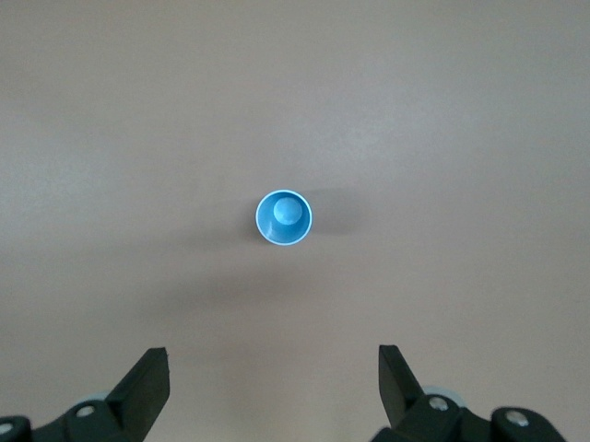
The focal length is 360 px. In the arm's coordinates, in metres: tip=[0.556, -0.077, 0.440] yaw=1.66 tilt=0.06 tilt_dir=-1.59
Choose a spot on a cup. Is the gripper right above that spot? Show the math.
Cup: pixel (283, 216)
Where the gripper would land: (301, 234)
Gap right in the image ≈ -0.032 m
Gap up in the image ≈ 0.021 m
Image right, in the arm's axes = (cos(yaw), sin(yaw)) = (cos(1.66), sin(1.66)) = (-0.089, 0.996)
Image up, in the arm's axes = (-sin(yaw), cos(yaw)) = (-0.996, -0.089)
Move = gap right · image right + gap up · image up = -0.032 · (-0.089, 0.996) + 0.021 · (-0.996, -0.089) = (-0.018, -0.034) m
Target = tip + move = (0.556, -0.077) + (-0.018, -0.034) = (0.538, -0.111) m
Length of the move = √((-0.018)² + (-0.034)²) = 0.038 m
Lined up (within 0.02 m)? 0.038 ≥ 0.02, so no
